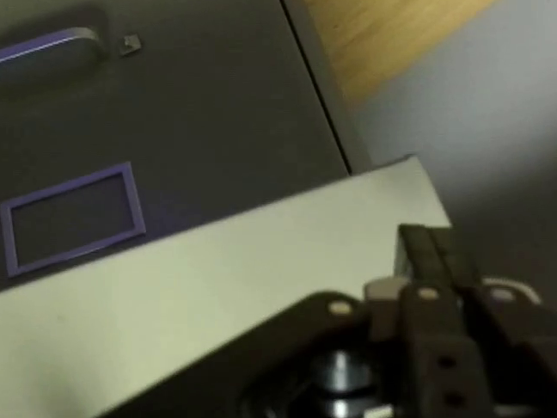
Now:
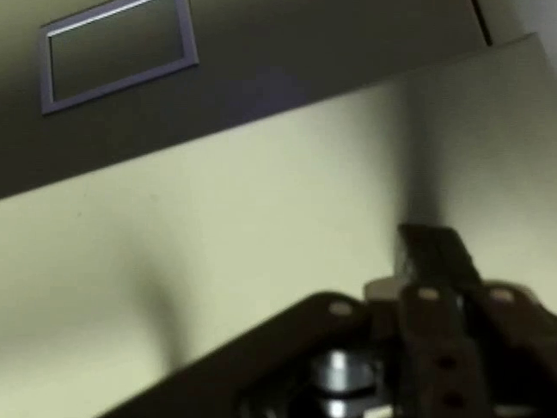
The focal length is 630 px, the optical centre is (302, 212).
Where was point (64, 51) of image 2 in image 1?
[25, 222]
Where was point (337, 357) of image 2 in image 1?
moved
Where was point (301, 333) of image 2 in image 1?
on the gripper
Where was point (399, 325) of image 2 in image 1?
on the gripper
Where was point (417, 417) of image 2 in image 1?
on the gripper
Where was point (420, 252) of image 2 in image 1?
on the gripper
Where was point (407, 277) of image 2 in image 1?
on the gripper
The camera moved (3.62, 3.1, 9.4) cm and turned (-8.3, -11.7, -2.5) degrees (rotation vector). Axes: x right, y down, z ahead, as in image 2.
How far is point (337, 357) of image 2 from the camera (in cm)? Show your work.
In image 1: it moved, so can't triangulate
Depth ≈ 11.6 cm
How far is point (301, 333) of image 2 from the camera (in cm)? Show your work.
In image 1: it moves with the camera, so can't triangulate
Depth ≈ 11.1 cm
